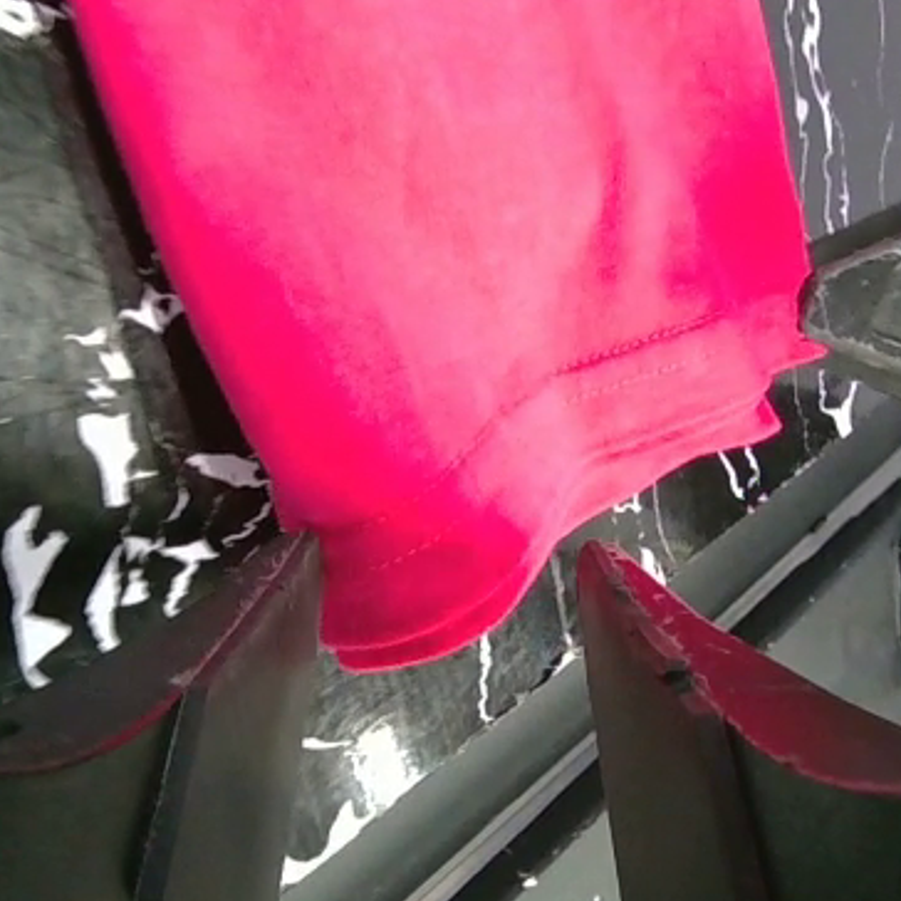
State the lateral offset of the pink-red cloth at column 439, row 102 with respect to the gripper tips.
0.002 m left
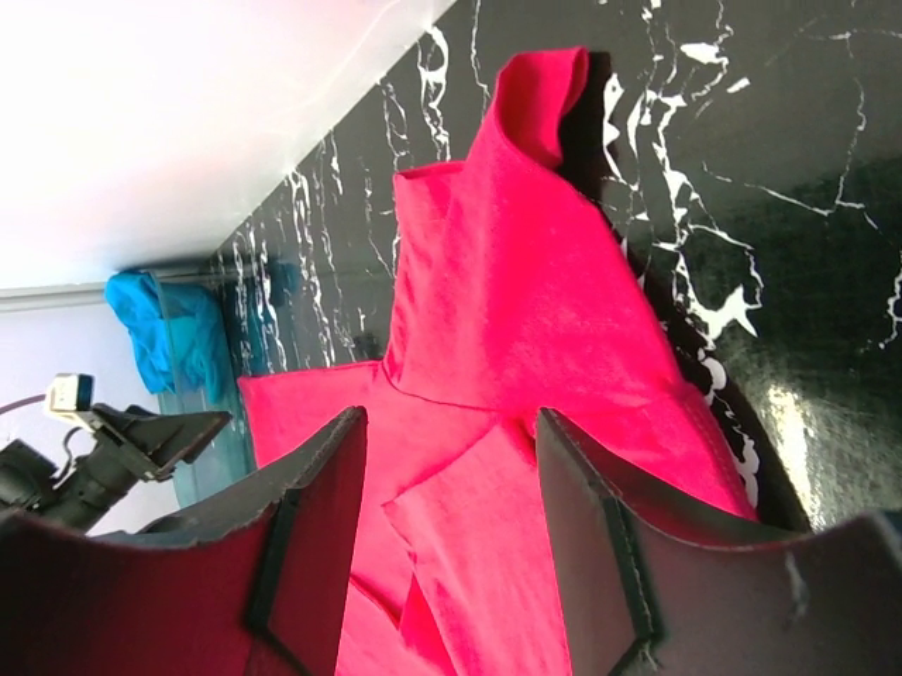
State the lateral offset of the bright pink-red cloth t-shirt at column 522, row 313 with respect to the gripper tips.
0.029 m right
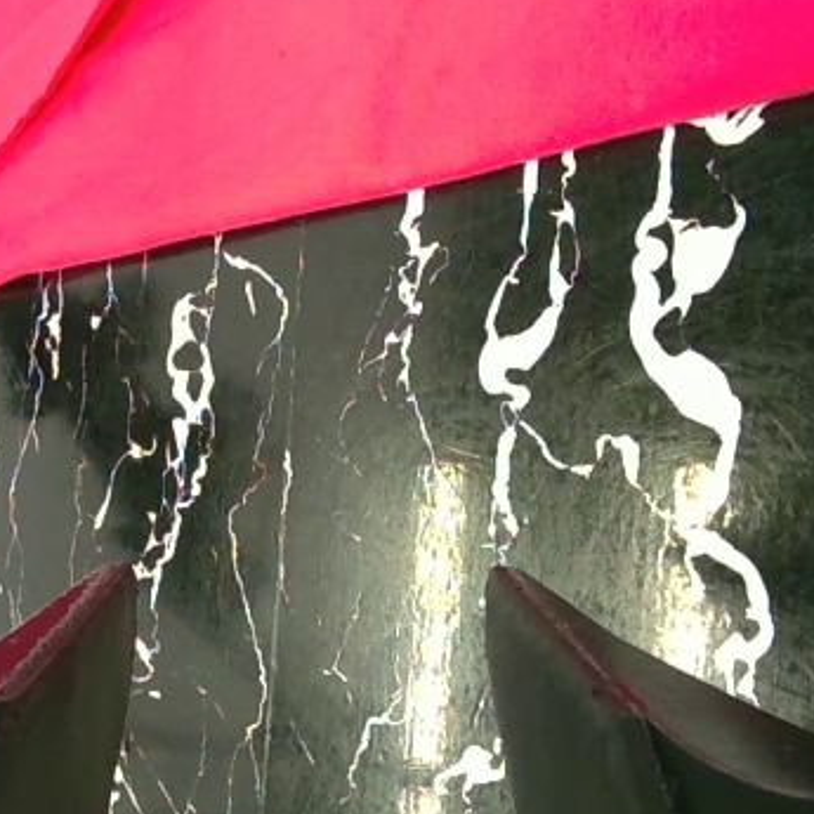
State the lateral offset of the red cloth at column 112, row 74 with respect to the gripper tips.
0.074 m left
